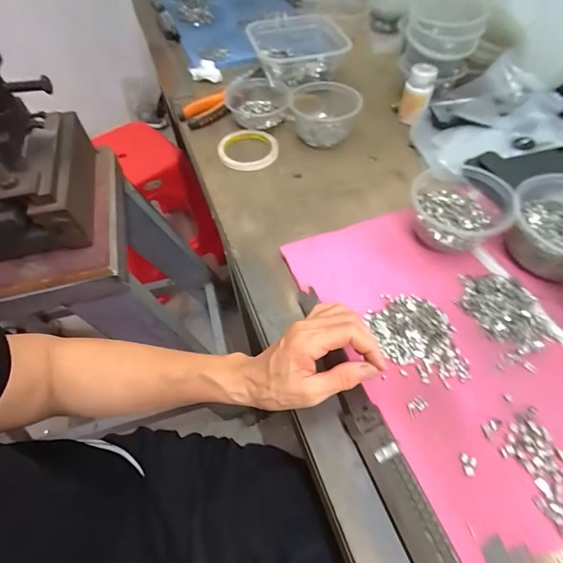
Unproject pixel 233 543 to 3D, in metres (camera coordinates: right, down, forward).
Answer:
(-0.056, 0.301, 0.390)

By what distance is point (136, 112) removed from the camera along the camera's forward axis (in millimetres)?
1526

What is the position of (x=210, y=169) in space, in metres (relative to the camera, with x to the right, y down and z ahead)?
(-0.112, -0.177, 0.540)

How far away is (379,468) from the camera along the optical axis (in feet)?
0.964

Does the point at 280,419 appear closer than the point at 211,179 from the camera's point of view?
No

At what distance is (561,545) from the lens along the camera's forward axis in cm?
26.3

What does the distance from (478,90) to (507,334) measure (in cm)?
47.3

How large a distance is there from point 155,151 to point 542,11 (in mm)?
1152

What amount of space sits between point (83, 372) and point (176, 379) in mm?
86

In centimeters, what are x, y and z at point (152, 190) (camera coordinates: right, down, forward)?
(-36.2, -25.5, 95.5)

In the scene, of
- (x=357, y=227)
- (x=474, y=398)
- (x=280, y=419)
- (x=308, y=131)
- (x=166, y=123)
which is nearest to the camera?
(x=474, y=398)

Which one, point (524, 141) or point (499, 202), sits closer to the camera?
point (499, 202)

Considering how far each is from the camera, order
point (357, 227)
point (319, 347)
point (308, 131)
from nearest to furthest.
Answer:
point (319, 347) → point (357, 227) → point (308, 131)

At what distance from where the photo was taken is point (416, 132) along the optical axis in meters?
0.567

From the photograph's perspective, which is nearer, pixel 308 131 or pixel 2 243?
pixel 2 243

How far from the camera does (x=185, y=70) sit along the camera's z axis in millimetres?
823

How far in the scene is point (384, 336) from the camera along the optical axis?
36.1 centimetres

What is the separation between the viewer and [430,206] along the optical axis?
422mm

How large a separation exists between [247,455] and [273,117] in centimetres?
52.4

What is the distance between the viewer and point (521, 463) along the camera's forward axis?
293mm

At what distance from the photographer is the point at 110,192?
55.7 cm

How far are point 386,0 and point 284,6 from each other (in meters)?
0.349

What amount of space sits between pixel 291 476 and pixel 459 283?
1.019ft
